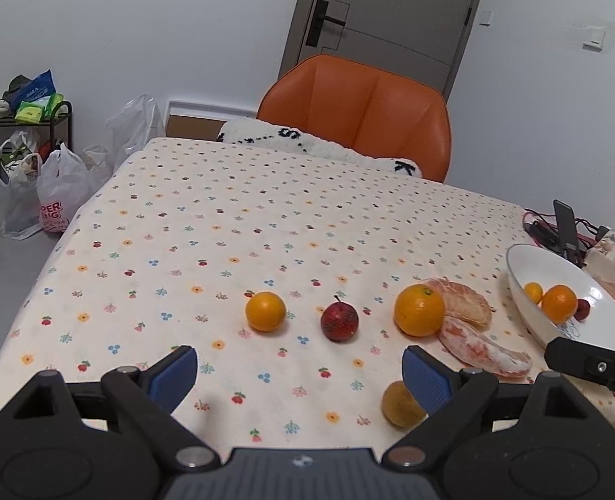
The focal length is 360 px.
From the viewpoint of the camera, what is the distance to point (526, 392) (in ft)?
0.269

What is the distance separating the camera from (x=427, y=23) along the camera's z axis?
4.886 feet

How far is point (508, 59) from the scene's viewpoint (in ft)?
4.161

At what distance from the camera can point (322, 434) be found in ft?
0.571

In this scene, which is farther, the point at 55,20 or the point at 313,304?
the point at 55,20

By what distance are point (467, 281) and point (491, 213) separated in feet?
0.875

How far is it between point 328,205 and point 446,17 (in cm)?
170.4

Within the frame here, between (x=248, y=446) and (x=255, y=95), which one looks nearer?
(x=248, y=446)

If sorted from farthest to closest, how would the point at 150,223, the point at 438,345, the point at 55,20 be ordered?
the point at 55,20 → the point at 150,223 → the point at 438,345

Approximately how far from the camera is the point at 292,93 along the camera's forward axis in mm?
835

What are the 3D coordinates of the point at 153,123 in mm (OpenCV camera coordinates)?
(-660, -550, 1396)

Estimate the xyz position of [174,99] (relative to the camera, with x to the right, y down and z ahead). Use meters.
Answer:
(-0.626, -0.721, 1.536)

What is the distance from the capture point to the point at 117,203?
311 mm

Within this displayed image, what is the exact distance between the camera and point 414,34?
1520 millimetres

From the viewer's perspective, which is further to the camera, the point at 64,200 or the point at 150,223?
the point at 64,200

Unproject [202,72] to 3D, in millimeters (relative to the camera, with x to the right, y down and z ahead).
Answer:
(-486, -832, 1493)

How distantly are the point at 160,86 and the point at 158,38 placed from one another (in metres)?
0.241

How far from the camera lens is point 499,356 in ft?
0.751

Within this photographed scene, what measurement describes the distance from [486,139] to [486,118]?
0.338 ft

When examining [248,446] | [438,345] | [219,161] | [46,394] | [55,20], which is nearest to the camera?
[46,394]

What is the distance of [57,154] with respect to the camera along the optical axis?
1.107 meters

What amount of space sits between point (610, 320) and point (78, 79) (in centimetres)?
202.0

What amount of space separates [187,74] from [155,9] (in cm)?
36.9
